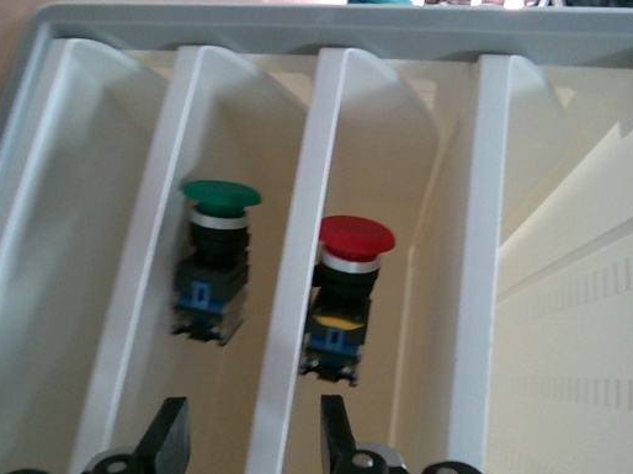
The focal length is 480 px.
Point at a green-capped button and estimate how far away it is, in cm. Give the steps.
Position in the image: (221, 198)
Edges: (190, 198), (260, 198)
Span in the image = 260 - 190 = 70 px
Real span ≈ 3.3 cm
Depth = focal length * real span / span in the image = 480 * 3.3 / 70 = 22.6 cm
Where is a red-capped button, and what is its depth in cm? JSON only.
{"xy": [351, 237], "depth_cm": 21.7}
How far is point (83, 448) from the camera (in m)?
0.179
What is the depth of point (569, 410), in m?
0.235
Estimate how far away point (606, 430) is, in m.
0.197
